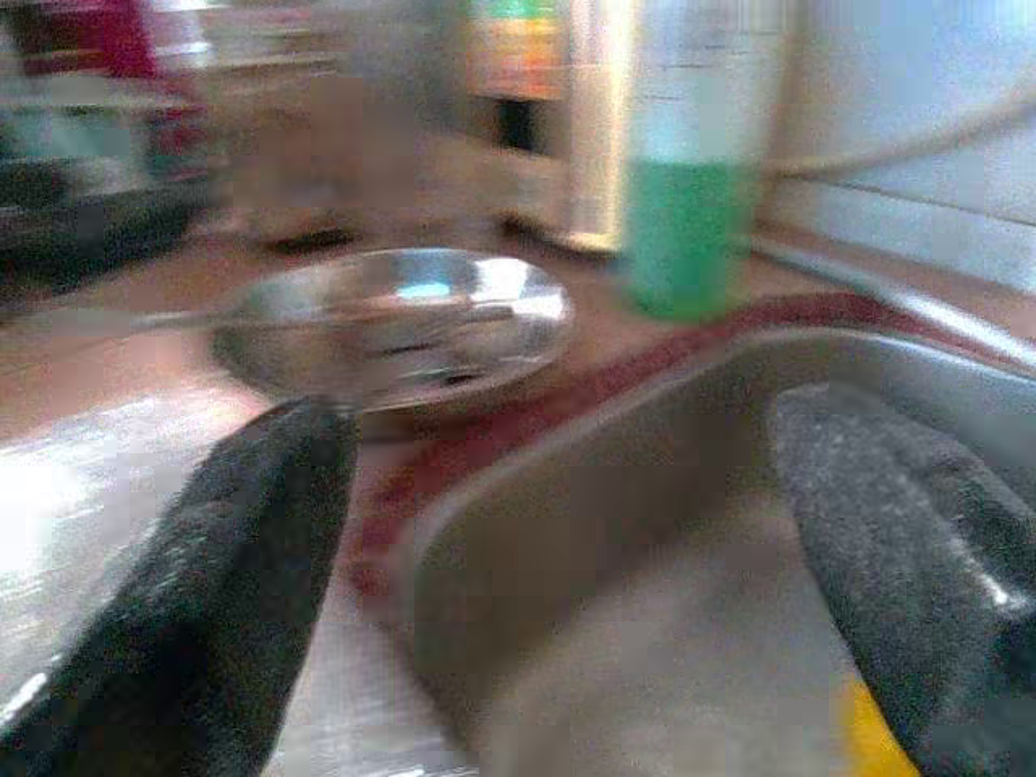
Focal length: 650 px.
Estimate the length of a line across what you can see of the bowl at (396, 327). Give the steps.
True size ≈ 15.5 cm
Opposite edges: (212, 351), (571, 306)
Apparent size = √((571 − 212)² + (351 − 306)²) = 362 px
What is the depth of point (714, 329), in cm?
34.0
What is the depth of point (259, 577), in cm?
6.6
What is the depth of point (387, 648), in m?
0.165
